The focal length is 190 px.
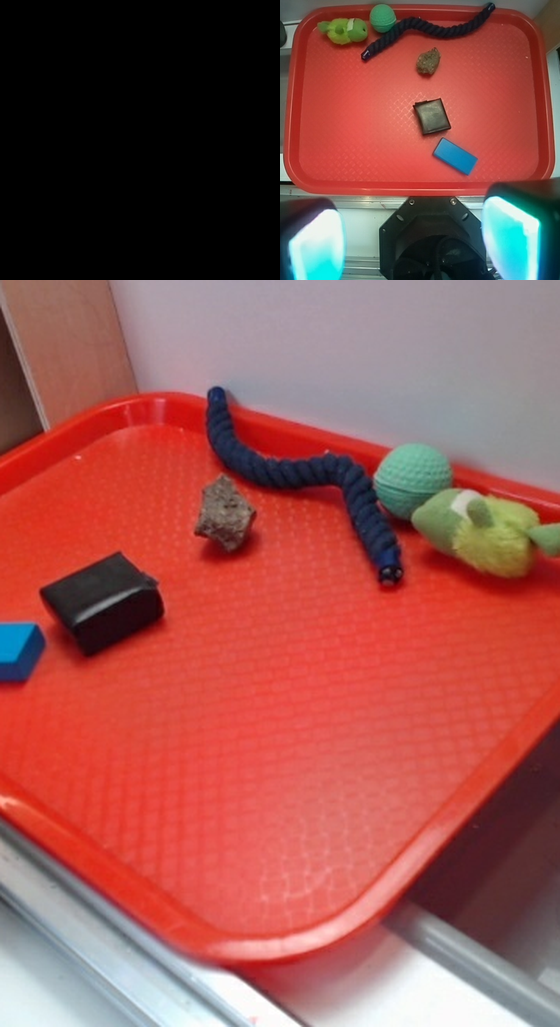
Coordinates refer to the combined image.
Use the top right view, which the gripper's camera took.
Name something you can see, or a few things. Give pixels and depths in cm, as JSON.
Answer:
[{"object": "black block", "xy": [431, 116], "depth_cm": 27.9}, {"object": "rock", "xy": [429, 61], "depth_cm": 28.6}, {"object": "blue block", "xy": [454, 155], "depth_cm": 28.3}, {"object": "tray", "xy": [337, 133], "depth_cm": 28.7}]

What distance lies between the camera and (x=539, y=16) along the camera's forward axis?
0.993 feet

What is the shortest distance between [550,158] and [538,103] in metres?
0.088

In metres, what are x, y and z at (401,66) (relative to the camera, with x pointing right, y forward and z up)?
(-0.029, 0.301, 0.115)

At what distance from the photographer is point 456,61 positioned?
306 mm

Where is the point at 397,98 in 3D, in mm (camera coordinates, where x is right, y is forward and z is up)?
(-34, 296, 63)

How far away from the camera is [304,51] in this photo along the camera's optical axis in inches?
11.61

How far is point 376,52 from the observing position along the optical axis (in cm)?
29.4

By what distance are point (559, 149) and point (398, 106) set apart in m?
0.269

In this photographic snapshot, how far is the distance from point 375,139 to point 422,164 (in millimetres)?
80

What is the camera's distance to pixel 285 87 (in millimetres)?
300

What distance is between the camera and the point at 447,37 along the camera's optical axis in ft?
0.994

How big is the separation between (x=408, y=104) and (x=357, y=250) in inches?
9.21

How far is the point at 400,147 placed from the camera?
28.9 centimetres

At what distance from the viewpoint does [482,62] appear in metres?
0.308
